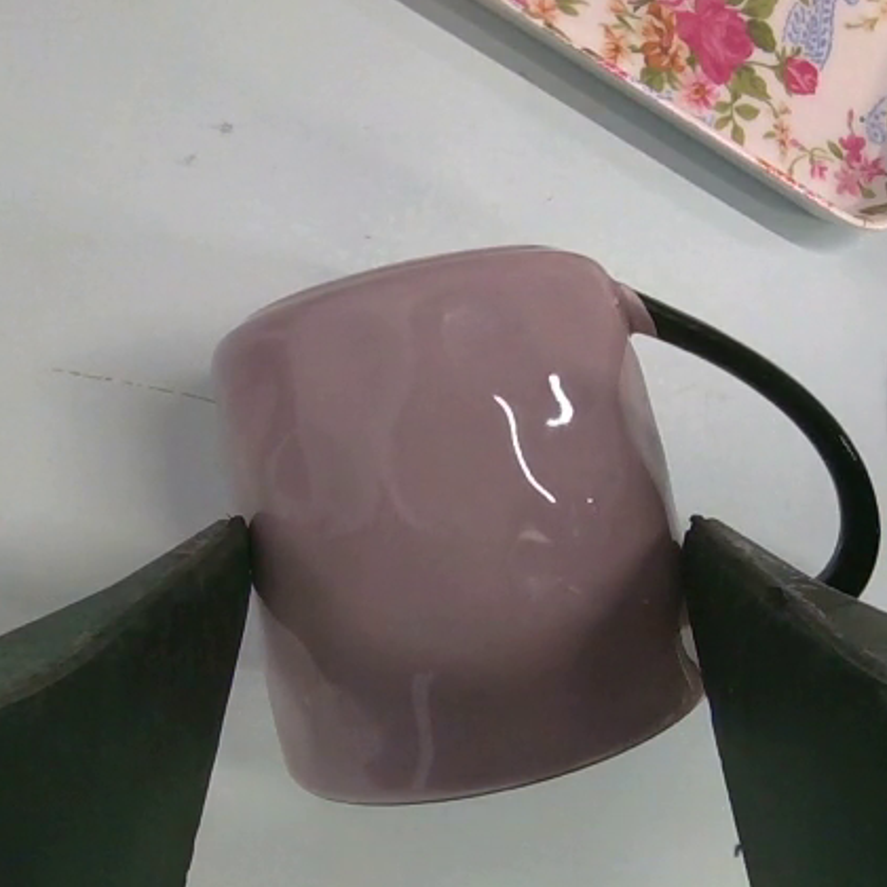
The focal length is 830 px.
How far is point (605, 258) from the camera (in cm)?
23.4
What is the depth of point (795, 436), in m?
0.252
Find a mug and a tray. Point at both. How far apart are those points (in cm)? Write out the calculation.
Mug: pixel (450, 472), depth ≈ 13.0 cm
Tray: pixel (812, 49), depth ≈ 25.5 cm
Offset in the image plane ≈ 16.7 cm
Depth offset = 25.5 − 13.0 = 12.5 cm
Straight-line distance = √(offset in the image plane² + depth offset²) = √(16.7² + 12.5²) = 20.9 cm
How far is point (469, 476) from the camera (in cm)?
13.0
